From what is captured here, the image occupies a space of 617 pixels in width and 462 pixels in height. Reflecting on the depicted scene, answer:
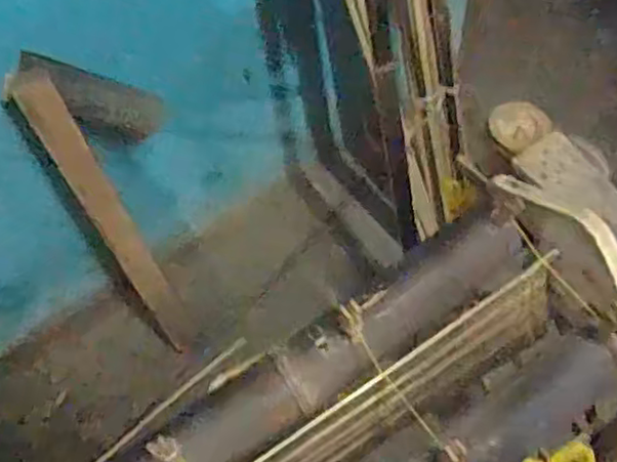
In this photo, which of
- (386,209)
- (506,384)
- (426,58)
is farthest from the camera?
(386,209)

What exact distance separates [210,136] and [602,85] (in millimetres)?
1187

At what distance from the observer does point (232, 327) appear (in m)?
1.610

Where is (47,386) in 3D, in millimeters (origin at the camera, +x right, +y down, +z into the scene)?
(-540, 322, 1450)

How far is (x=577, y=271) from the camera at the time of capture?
1.920 ft

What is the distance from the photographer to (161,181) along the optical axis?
1.464 meters

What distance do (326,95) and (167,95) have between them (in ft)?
1.143

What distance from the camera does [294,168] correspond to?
5.312 ft

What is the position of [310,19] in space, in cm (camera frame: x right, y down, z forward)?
(0.3, -40.3, 129.6)

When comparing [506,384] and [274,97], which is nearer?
[506,384]

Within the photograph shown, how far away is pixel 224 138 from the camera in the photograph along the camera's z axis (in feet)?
4.857

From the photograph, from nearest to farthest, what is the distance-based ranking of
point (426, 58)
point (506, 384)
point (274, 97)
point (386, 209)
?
point (506, 384) < point (426, 58) < point (274, 97) < point (386, 209)

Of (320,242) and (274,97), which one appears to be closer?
(274,97)

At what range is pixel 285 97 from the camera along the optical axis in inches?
56.71

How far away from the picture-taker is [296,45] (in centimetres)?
135.4

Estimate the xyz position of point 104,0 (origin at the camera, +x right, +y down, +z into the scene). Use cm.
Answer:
(-33.3, -37.6, 111.4)

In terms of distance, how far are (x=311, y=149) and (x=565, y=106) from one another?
2.908 ft

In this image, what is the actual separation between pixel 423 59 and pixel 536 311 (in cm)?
56.0

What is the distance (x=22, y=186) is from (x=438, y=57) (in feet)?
2.591

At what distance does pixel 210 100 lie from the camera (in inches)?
54.35

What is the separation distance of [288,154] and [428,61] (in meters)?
0.553

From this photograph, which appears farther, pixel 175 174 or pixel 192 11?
pixel 175 174

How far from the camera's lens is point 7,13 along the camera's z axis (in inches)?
40.45
